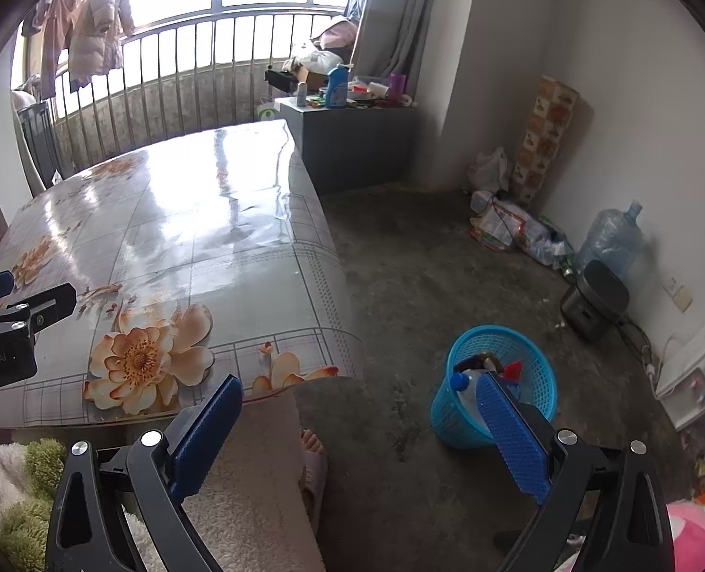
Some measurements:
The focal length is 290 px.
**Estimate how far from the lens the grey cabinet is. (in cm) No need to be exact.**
110 cm

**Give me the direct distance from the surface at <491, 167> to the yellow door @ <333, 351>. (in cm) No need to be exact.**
Yellow door not visible

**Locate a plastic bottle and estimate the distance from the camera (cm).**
<468, 388>, 49 cm

